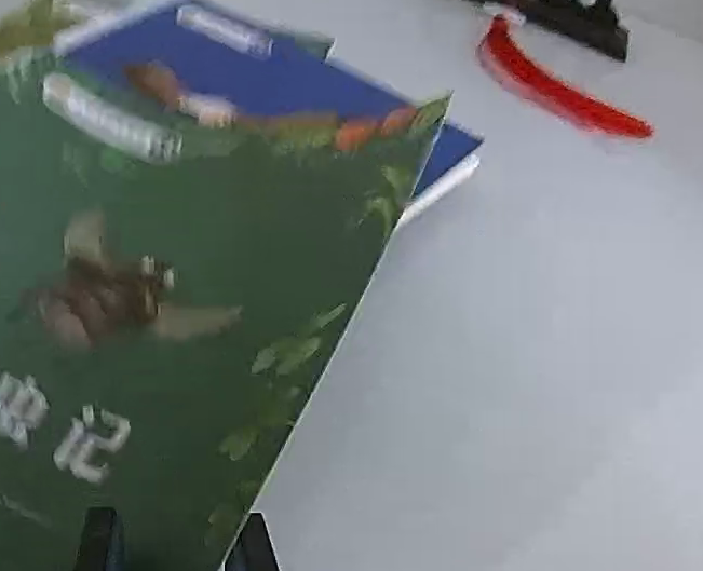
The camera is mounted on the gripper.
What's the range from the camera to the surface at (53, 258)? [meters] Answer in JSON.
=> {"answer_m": 0.158}
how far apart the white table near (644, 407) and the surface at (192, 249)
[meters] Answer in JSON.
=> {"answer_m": 0.155}
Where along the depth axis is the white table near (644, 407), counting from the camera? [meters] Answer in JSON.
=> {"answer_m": 0.208}
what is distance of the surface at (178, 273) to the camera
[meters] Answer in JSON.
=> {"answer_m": 0.157}
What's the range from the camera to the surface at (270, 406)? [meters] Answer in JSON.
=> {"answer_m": 0.132}
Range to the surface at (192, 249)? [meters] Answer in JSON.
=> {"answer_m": 0.162}
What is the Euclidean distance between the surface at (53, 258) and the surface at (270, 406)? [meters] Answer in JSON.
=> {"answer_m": 0.072}
